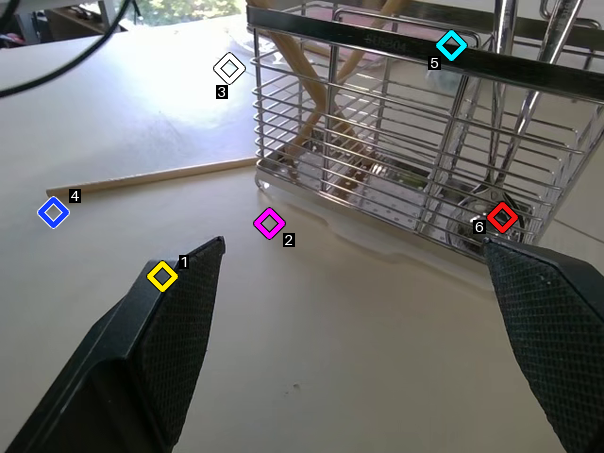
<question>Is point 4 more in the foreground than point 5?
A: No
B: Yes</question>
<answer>A</answer>
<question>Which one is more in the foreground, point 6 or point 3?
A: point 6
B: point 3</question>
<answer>A</answer>
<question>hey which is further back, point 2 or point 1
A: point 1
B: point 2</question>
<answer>B</answer>
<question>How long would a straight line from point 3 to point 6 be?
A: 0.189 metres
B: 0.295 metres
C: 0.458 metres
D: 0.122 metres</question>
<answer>C</answer>
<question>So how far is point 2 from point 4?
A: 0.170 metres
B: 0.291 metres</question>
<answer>A</answer>
